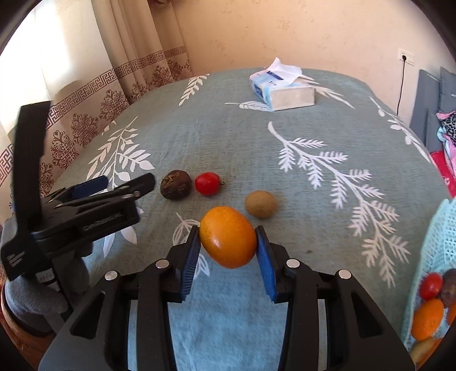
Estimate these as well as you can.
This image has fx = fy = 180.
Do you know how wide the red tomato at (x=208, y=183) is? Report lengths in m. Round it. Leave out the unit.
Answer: 0.03
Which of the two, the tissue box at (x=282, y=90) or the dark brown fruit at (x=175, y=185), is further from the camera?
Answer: tissue box
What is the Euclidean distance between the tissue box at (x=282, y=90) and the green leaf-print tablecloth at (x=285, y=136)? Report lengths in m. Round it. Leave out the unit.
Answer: 0.10
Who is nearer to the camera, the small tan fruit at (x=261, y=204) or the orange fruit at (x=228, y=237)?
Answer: orange fruit
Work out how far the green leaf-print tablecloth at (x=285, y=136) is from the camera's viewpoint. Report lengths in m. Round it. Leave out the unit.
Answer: 0.24
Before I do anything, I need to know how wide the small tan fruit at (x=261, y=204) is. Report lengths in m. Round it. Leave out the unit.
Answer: 0.03
